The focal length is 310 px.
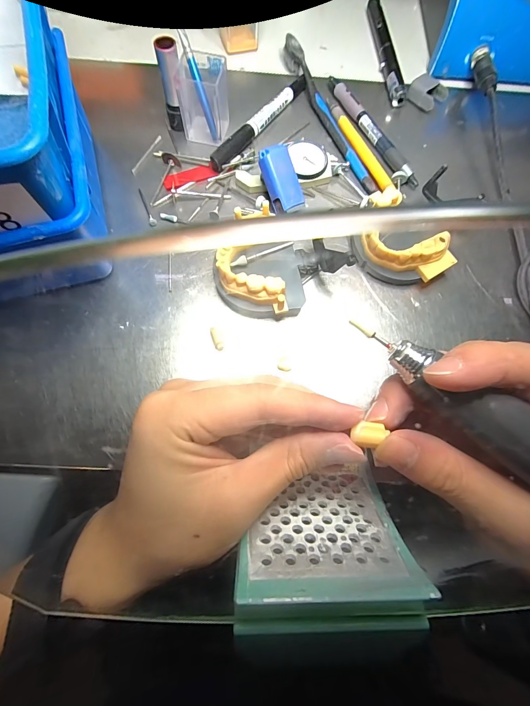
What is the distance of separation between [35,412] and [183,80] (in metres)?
0.271

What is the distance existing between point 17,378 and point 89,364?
4.5 centimetres

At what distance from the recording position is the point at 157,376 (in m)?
0.206

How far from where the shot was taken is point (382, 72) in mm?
306

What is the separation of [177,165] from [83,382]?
19.1 centimetres

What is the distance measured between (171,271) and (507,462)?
223mm

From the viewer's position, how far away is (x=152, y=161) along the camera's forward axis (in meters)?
0.266

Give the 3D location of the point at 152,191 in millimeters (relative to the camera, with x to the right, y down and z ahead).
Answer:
(-92, -132, 255)

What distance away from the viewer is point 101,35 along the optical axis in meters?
0.318

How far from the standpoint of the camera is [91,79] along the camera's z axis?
0.294 meters

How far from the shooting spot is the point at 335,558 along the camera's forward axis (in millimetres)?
131

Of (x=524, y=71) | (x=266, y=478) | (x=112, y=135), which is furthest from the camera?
(x=524, y=71)

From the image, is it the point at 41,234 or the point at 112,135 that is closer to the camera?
the point at 41,234

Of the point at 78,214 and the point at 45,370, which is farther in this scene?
the point at 45,370

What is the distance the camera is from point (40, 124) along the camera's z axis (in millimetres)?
128

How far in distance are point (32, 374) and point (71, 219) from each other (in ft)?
0.346

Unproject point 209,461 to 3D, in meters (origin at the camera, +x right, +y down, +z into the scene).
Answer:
(-0.023, 0.045, 0.129)

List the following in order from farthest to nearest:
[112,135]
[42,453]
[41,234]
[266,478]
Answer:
[112,135] → [42,453] → [41,234] → [266,478]

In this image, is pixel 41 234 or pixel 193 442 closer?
pixel 193 442

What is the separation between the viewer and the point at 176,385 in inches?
5.77

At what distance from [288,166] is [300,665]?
397 millimetres

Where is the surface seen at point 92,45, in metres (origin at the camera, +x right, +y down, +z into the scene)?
(-0.172, -0.307, 0.312)

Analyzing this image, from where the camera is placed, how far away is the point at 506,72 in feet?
0.986
